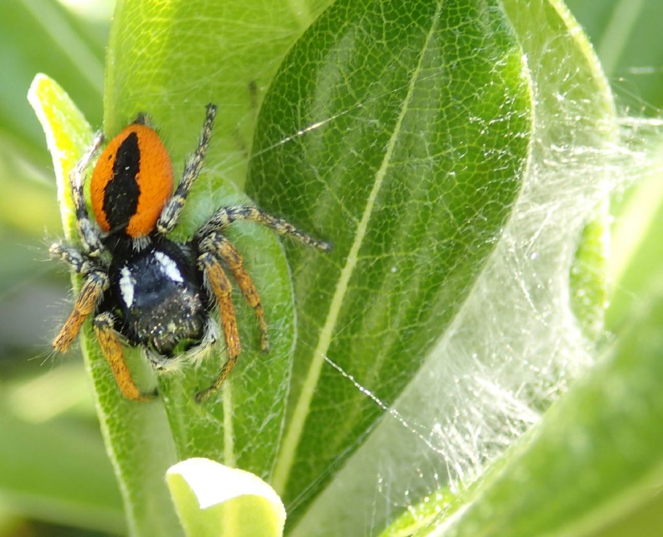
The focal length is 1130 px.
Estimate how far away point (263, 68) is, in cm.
3.8
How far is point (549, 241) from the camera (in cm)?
4.2
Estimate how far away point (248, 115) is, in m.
0.04
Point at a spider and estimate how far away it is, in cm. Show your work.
Position in the image: (153, 263)
Opposite edges: (127, 128), (198, 400)
Apparent size = √((198 − 127)² + (400 − 128)²) = 281 px
Real size ≈ 1.1 cm
Distance = focal length × real size / apparent size = 1130 × 1.1 / 281 = 4.4 cm
